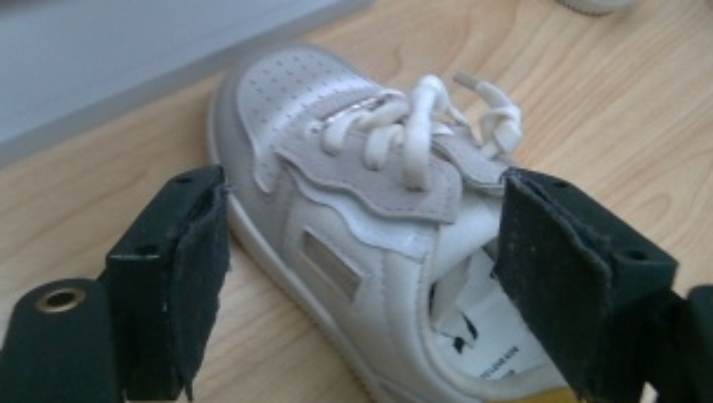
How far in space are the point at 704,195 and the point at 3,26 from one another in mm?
315

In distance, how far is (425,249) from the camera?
0.125 m

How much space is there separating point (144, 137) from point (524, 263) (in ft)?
0.512

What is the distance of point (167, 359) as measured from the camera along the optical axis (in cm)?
6.9

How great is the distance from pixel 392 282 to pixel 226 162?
0.073m

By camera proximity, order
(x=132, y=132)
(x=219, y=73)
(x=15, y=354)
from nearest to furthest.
(x=15, y=354) → (x=132, y=132) → (x=219, y=73)

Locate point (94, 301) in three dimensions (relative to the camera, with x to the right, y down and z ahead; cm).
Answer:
(-3.3, 1.3, 6.2)

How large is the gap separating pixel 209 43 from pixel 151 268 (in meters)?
0.167

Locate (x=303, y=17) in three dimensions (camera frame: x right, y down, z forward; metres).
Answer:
(-0.025, -0.085, 0.229)

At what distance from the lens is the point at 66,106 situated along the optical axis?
18.0 centimetres

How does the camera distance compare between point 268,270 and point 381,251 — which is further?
point 268,270

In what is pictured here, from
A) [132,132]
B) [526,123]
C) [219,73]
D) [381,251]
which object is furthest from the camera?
[526,123]

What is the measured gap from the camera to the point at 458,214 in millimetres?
131

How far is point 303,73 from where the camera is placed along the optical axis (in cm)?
17.3

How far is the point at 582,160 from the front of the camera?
239 millimetres

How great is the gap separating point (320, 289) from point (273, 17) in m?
0.135

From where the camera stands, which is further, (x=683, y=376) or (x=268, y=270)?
(x=268, y=270)

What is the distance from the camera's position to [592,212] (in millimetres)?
81

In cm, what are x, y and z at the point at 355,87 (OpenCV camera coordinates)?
(-0.1, -3.8, 17.0)

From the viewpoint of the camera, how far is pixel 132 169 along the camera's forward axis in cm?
18.5

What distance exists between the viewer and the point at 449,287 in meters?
0.153

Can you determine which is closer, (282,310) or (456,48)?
(282,310)
